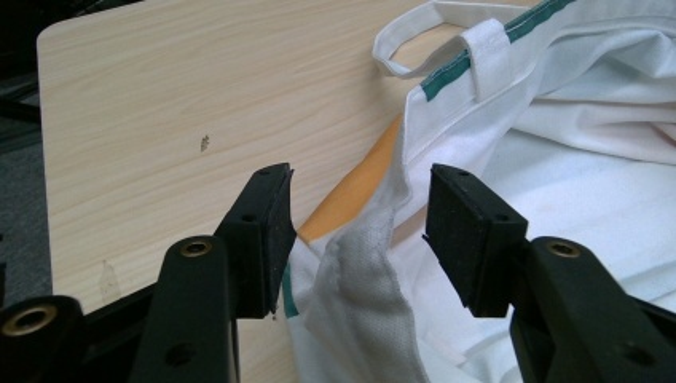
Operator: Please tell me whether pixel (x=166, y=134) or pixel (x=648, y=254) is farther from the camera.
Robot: pixel (x=166, y=134)
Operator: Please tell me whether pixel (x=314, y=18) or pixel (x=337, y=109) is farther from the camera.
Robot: pixel (x=314, y=18)
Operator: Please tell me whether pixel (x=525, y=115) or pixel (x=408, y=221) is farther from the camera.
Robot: pixel (x=525, y=115)
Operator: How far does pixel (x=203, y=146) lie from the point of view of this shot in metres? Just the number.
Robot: 0.259
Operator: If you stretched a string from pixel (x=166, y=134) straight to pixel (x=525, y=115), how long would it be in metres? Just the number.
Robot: 0.266
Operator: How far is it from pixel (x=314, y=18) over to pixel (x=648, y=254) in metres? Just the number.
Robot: 0.325
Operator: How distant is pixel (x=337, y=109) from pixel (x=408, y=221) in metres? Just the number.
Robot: 0.136
